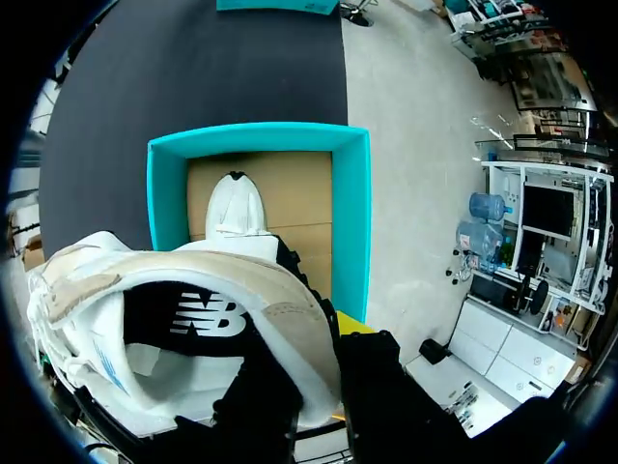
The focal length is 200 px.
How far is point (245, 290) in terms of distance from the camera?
70 millimetres

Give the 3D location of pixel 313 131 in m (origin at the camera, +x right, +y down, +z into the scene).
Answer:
(-0.012, -0.142, 0.245)

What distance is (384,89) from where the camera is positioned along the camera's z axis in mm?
1166

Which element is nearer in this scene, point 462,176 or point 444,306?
point 462,176

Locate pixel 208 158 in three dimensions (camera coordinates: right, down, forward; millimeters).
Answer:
(-206, -144, 304)

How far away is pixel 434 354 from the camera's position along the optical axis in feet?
5.766

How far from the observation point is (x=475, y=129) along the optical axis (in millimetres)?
1582

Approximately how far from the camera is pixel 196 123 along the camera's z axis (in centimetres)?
28.2

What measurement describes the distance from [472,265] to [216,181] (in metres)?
2.313

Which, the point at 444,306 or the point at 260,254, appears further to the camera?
the point at 444,306

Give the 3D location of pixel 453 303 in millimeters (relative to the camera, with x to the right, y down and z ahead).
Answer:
(1551, 768, 1960)

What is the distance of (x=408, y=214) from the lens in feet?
4.703

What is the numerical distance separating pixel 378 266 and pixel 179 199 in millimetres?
1349

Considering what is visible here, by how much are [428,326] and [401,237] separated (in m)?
1.210

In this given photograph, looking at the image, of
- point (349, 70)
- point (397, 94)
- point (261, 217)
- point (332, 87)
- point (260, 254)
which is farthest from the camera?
point (397, 94)

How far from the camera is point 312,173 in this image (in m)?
0.372

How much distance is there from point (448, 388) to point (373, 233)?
2.076m

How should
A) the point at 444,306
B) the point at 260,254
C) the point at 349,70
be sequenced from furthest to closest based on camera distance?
the point at 444,306
the point at 349,70
the point at 260,254

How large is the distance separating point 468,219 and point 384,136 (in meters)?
1.328

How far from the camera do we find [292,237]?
38.6 cm

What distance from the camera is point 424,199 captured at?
57.51 inches

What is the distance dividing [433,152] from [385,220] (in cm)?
77.1

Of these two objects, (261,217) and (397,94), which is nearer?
(261,217)
